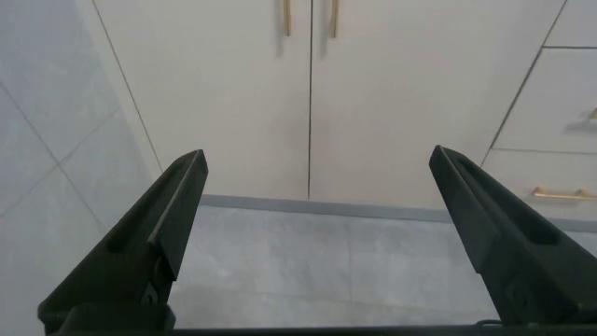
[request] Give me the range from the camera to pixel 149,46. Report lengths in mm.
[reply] 561 millimeters
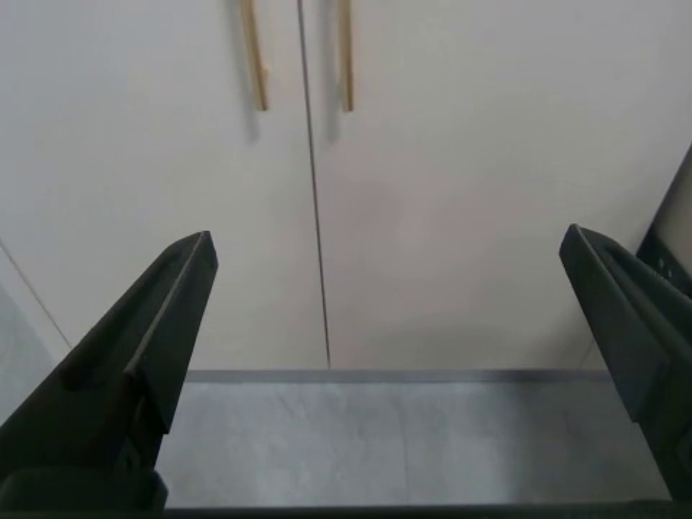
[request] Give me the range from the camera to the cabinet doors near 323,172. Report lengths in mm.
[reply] 464 millimeters
